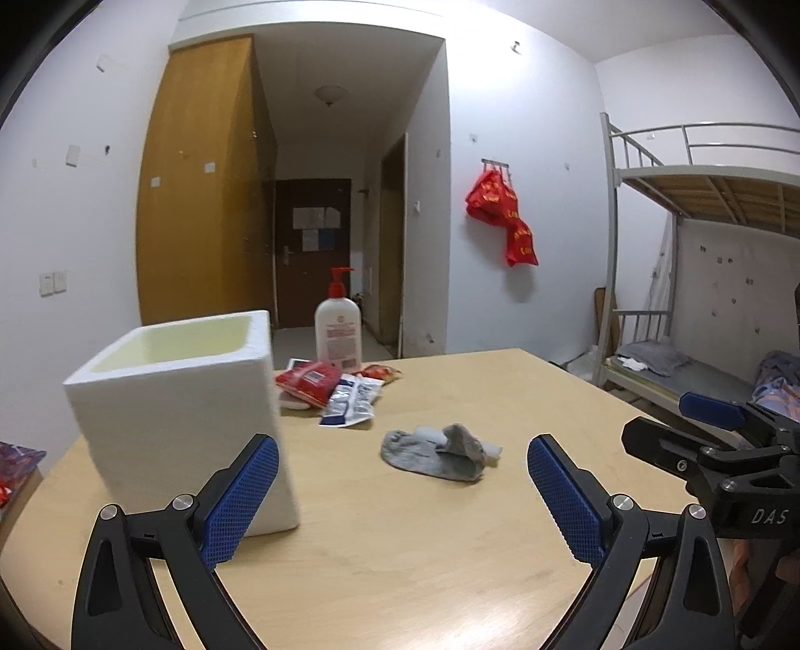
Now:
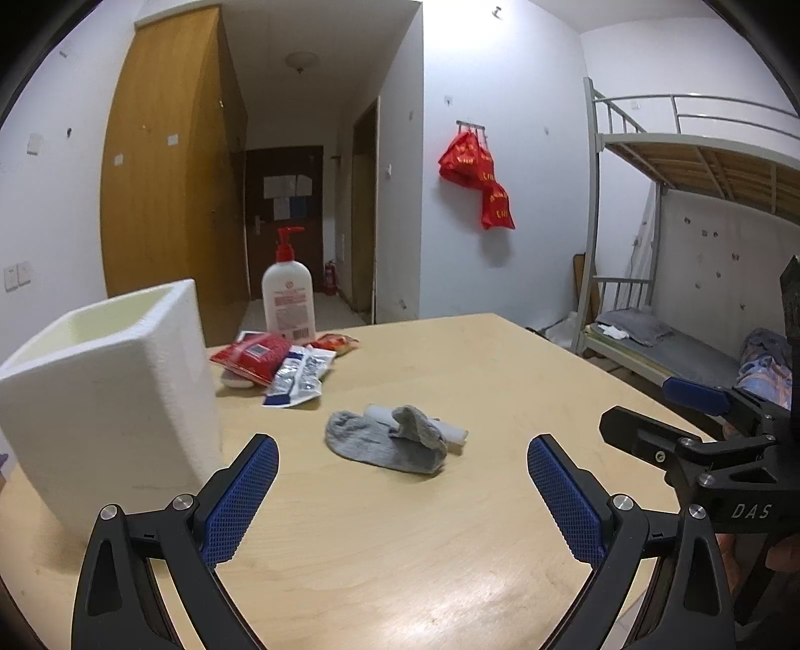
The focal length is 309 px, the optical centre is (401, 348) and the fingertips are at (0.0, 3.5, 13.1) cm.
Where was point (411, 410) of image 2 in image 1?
[459, 427]
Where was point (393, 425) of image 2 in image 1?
[440, 442]
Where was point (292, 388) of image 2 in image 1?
[347, 411]
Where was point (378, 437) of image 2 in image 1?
[427, 452]
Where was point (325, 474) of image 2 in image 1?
[382, 481]
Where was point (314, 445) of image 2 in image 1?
[371, 458]
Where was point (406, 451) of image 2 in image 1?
[451, 463]
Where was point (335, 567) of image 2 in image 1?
[394, 553]
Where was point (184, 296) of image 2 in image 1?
[268, 326]
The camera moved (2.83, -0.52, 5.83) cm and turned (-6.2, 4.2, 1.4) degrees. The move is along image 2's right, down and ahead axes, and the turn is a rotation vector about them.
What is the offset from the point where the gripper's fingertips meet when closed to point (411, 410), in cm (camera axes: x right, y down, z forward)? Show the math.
Match in image 1: (459, 427)
Lens distortion: too large to triangulate
Estimated depth ≈ 24.3 cm
Right of the camera = (x − centre x) × depth / focal length = (411 − 401) × 24.3 / 309 = 0.8 cm
Down from the camera = (y − centre y) × depth / focal length = (410 − 348) × 24.3 / 309 = 4.9 cm
Offset = (right, down, depth) − fingertips = (0.8, 4.9, 24.3) − (0.0, 3.5, 13.1) = (0.8, 1.4, 11.2) cm
Between the fingers? no
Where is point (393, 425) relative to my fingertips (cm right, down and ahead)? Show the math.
Match in image 1: (440, 442)
Lens distortion: too large to triangulate
Estimated depth ≈ 30.1 cm
Right of the camera ≈ -0.9 cm
Down from the camera ≈ 7.7 cm
Offset = (right, down, depth) − fingertips = (-0.9, 7.7, 30.1) − (0.0, 3.5, 13.1) = (-0.9, 4.2, 17.0) cm
Between the fingers? no
